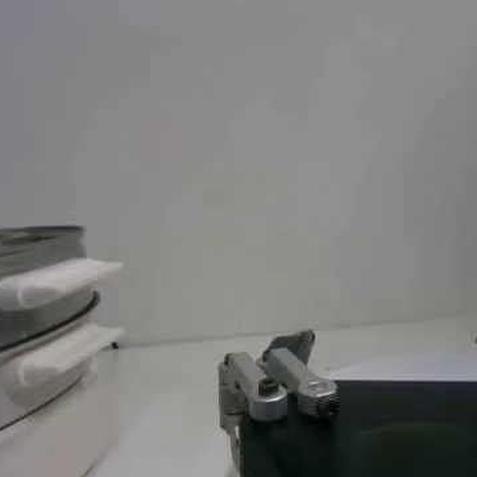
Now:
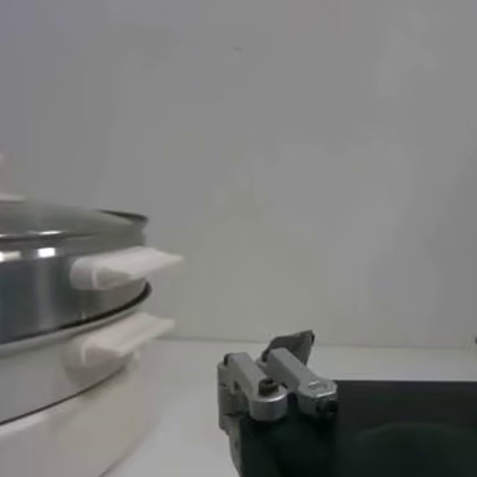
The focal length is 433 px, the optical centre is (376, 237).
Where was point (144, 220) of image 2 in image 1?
[80, 230]
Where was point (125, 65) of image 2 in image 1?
[52, 71]
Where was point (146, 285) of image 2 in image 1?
[94, 294]
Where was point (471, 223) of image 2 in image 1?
[429, 191]
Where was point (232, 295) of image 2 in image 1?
[200, 293]
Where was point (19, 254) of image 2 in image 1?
out of view
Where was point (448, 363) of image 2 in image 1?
[422, 332]
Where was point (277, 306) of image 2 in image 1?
[246, 298]
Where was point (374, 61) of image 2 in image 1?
[310, 37]
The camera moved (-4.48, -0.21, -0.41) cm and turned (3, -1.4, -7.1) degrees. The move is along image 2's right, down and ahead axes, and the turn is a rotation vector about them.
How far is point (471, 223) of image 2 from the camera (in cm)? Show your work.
In image 1: (429, 191)
Lens distortion: small
With the camera's turn undone = (429, 191) rotated by (-3, 1.4, 7.1) degrees = (443, 221)
Shift in x = 443 - 471 = -28 px
Pixels from centre = 443 - 376 = 67 px
Depth = (focal length * move right - pixels from centre * move ahead) / shift = (433 * (-4.48) - 67 * (-0.41)) / (-28) = (-1939.84 - (-27.47)) / (-28) = -1912.37 / (-28) = 68.3 cm
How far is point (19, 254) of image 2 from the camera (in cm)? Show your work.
In image 1: out of view, so can't triangulate
Depth: about 28.6 cm
